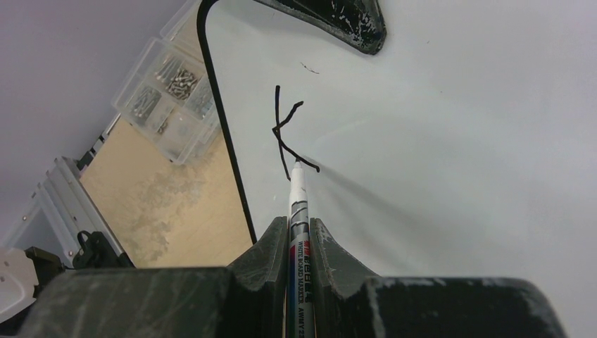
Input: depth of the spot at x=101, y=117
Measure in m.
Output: I'd estimate 0.578 m.
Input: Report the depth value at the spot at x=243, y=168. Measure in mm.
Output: Around 227 mm.
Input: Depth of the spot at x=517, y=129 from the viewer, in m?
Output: That's 0.132 m.
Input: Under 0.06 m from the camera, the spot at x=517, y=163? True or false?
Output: false
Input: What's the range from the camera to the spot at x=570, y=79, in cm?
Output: It's 11.7 cm away.
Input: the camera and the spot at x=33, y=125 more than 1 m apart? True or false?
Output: false
